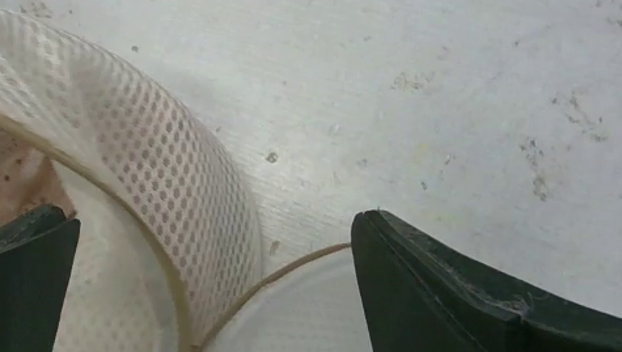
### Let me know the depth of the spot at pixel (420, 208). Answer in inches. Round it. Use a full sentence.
The camera is separated from the spot at pixel (420, 208) by 11 inches.

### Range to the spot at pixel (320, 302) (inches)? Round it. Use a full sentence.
The distance from the camera to the spot at pixel (320, 302) is 10 inches.

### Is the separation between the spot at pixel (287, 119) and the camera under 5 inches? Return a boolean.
false

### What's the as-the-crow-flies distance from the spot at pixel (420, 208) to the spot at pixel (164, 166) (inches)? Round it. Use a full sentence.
The direct distance between the spot at pixel (420, 208) and the spot at pixel (164, 166) works out to 5 inches.

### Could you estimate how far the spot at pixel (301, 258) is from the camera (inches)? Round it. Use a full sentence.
In this image, the depth of the spot at pixel (301, 258) is roughly 10 inches.

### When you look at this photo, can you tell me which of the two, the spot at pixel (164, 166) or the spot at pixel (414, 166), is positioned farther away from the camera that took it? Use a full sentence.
Checking the spot at pixel (164, 166) against the spot at pixel (414, 166), the farther from the camera turns out to be the spot at pixel (414, 166).

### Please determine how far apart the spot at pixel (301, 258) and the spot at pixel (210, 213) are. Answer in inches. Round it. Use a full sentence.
The spot at pixel (301, 258) and the spot at pixel (210, 213) are 3 inches apart.

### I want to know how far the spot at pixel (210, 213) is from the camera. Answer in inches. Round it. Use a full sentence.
From the look of it, the spot at pixel (210, 213) is 8 inches from the camera.

